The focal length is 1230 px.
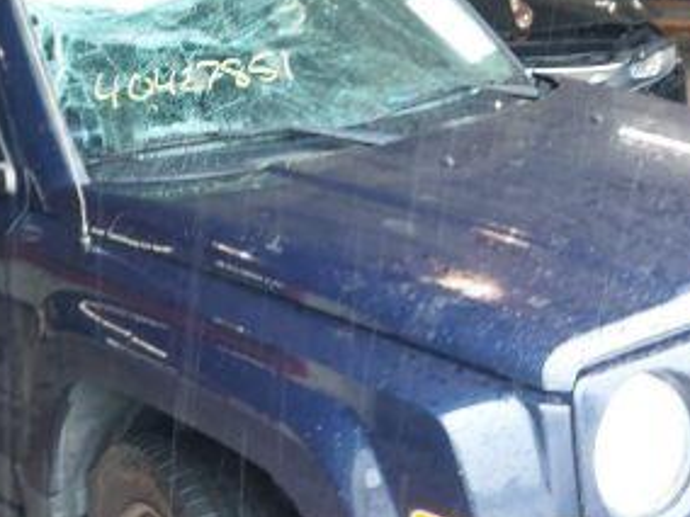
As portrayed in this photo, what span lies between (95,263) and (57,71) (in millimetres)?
526

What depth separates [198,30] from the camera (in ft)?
9.65

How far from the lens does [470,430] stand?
1.92 m

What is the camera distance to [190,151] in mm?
2735

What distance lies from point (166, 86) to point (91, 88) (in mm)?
186

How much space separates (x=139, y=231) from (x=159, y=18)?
0.73 m

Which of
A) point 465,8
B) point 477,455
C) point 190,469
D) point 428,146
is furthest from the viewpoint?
point 465,8

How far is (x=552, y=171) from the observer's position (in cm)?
262

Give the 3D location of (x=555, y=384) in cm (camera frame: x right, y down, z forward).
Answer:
(32, 19, 194)

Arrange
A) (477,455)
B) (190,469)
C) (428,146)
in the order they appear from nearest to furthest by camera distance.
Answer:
(477,455)
(190,469)
(428,146)

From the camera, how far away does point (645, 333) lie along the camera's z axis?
2036mm

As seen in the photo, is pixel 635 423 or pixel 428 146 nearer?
pixel 635 423

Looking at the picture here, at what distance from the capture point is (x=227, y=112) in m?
2.86

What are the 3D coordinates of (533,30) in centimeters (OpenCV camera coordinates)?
(109, -135, 744)

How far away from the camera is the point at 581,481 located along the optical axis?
1974mm

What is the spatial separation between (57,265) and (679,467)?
1252 millimetres

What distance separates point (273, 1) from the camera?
3132 millimetres

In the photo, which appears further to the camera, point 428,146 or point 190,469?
point 428,146

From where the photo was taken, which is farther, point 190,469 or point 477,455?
point 190,469

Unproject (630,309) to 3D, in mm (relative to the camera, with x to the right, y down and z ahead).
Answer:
(454, 82, 2057)

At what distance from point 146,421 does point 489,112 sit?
1186 millimetres

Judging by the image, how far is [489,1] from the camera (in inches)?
307

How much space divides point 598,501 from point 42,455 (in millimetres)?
1257
